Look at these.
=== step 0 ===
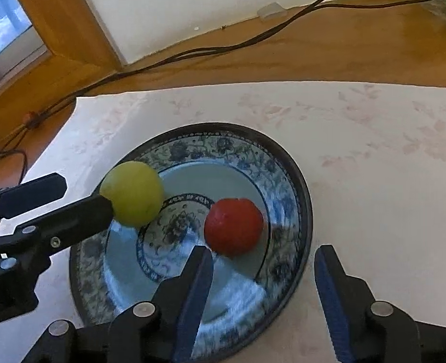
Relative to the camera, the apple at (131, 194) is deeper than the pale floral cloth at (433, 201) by 3.9 centimetres.
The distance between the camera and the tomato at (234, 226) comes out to 15.6 centimetres.
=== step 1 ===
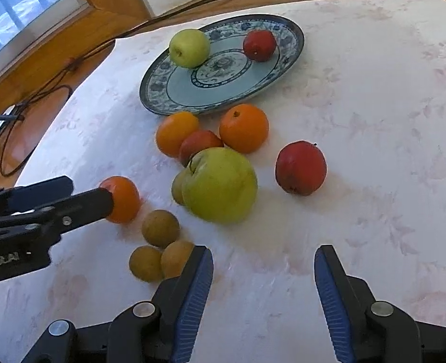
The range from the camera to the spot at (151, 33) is 45.0 centimetres.
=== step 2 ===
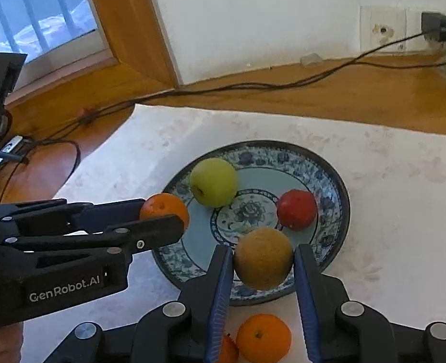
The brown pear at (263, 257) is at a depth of 11.4 centimetres.
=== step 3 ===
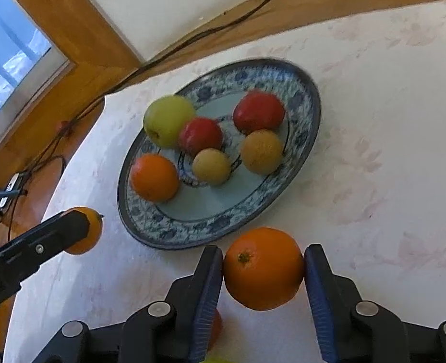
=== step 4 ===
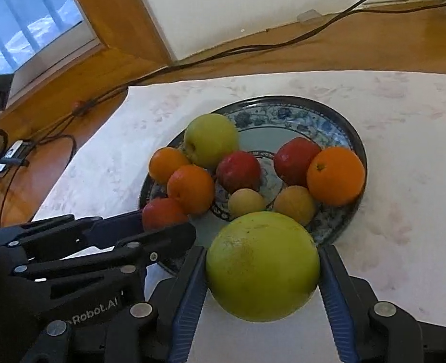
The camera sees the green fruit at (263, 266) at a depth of 9.8 centimetres.
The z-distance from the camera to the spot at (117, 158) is 32.8 centimetres.
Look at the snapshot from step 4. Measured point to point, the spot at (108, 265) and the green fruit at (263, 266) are 7.4 centimetres apart.
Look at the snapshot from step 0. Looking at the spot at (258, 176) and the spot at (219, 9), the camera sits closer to the spot at (258, 176).
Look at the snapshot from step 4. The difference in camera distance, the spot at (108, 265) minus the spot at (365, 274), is -2.3 centimetres.
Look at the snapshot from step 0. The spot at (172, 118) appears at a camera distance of 28.8 centimetres.
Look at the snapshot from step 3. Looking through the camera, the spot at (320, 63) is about 22.6 centimetres away.
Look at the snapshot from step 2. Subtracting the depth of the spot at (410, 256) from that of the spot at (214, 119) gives 20.8 centimetres.
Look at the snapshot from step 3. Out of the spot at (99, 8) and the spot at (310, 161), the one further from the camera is the spot at (99, 8).
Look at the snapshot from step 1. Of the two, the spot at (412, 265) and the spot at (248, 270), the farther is the spot at (248, 270).
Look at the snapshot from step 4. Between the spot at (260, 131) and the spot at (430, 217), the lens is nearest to the spot at (430, 217).
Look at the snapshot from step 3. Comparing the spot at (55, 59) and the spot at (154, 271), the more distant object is the spot at (55, 59).
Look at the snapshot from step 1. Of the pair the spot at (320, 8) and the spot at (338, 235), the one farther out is the spot at (320, 8).
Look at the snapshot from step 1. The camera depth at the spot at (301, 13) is 31.8 centimetres.
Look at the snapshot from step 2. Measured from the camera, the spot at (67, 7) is 61.6 centimetres away.
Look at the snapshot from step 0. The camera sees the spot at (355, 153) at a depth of 18.8 centimetres.
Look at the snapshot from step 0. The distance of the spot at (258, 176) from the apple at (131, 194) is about 8.4 centimetres.
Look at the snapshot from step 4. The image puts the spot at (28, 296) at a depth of 9.3 centimetres.
